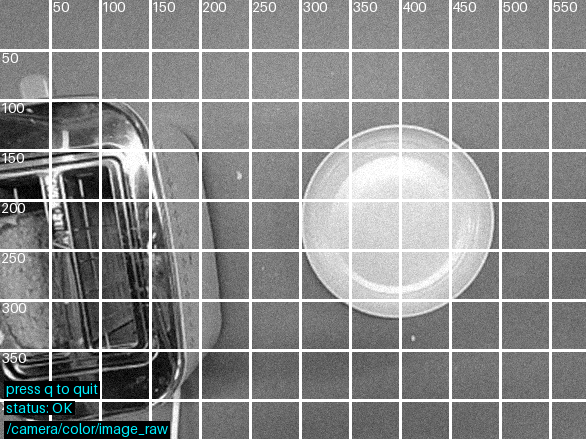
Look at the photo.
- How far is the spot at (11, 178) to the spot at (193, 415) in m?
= 0.321
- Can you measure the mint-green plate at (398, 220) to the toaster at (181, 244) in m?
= 0.238
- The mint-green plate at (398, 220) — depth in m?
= 0.617
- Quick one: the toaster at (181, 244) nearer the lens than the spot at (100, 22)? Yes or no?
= Yes
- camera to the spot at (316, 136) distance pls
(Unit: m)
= 0.627
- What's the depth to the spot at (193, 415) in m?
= 0.644
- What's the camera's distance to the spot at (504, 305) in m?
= 0.619
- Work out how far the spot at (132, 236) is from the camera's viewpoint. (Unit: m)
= 0.455
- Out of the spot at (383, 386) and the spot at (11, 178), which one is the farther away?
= spot at (383, 386)
